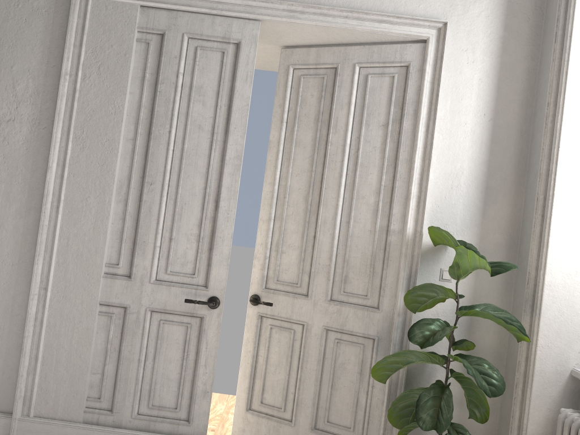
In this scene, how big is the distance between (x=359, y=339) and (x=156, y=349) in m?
1.30

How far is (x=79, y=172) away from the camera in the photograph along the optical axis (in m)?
3.20

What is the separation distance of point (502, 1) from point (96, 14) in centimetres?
260

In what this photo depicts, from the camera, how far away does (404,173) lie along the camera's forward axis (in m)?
3.20

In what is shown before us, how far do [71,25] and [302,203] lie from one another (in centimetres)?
187

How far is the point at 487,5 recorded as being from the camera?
3.20m

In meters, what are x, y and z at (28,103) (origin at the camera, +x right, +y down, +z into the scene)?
(-1.68, -0.75, 3.21)

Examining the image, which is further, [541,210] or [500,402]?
[500,402]

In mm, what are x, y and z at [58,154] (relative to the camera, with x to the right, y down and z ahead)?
(-1470, -429, 3191)

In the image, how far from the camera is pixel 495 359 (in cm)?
313

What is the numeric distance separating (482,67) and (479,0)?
430 millimetres

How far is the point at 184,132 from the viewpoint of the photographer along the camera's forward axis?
127 inches

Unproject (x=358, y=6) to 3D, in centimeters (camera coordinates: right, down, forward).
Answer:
(44, -137, 321)

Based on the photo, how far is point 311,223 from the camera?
345 centimetres

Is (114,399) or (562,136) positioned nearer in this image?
(562,136)

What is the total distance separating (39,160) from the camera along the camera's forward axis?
10.5 ft

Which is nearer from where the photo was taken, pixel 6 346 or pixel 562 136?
pixel 562 136

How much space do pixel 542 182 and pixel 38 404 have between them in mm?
3338

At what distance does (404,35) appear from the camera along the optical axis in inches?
126

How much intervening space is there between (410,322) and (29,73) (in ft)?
9.46

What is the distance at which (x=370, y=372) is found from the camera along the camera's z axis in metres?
3.21
